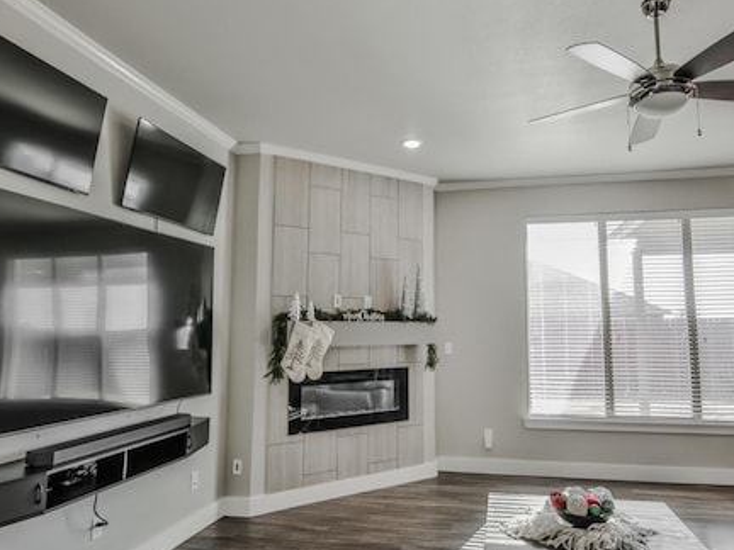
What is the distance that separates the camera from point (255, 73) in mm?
3163

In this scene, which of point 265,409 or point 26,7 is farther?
point 265,409

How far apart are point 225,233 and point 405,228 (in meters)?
1.67

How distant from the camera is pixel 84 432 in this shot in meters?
2.81

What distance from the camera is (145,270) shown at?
10.4 ft

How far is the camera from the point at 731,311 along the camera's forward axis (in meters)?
4.56

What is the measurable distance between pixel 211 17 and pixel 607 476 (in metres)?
4.70

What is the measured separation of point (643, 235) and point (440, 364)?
2.26 meters

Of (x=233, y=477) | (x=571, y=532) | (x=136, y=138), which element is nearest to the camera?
(x=571, y=532)

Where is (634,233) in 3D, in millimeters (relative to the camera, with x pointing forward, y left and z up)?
(4872, -2514, 391)

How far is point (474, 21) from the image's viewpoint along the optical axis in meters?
2.52

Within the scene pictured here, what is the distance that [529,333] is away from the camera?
16.7ft

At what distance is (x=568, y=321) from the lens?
4.99 meters

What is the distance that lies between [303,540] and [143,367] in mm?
1517

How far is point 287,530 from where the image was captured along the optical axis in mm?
3725

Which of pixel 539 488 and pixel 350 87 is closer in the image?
pixel 350 87

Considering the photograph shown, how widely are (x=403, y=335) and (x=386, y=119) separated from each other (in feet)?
6.24

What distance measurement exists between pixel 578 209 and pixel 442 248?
4.49ft

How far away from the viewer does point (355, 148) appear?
14.4 feet

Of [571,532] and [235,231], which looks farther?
[235,231]

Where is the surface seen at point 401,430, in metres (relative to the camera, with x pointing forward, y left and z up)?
(4.84, -0.32, -1.40)

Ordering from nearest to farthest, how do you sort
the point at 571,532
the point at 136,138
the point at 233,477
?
the point at 571,532 → the point at 136,138 → the point at 233,477

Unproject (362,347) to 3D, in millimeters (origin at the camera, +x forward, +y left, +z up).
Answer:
(4601, 26, -613)
